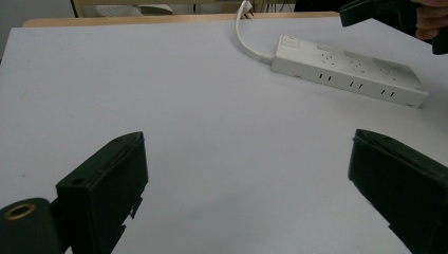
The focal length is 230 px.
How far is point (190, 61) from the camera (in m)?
0.328
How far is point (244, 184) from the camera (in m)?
0.192
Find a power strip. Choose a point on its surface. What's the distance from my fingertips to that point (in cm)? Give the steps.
Where the fingertips would meet: pixel (243, 142), depth ≈ 11.4 cm
Power strip: pixel (375, 77), depth ≈ 31.7 cm
Ahead = object depth - fingertip depth = 31.7 - 11.4 = 20.3 cm
Right of the fingertips ≈ 20.1 cm
Down from the fingertips ≈ -7.6 cm
Straight-line distance = sqrt(ahead^2 + right^2 + down^2) = sqrt(20.3^2 + 20.1^2 + (-7.6)^2) = 29.6 cm
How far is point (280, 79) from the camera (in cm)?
32.4
